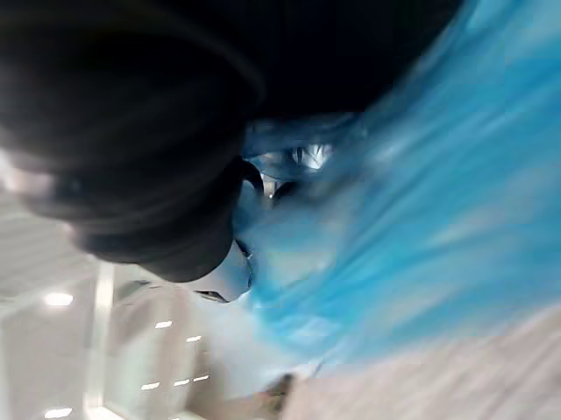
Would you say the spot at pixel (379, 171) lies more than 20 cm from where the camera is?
No

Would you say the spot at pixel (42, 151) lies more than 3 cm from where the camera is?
Yes

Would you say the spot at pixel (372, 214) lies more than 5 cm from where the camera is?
Yes

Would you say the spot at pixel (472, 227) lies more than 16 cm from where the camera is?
No

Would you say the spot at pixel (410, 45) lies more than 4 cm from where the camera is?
Yes

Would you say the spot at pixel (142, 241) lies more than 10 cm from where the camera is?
No

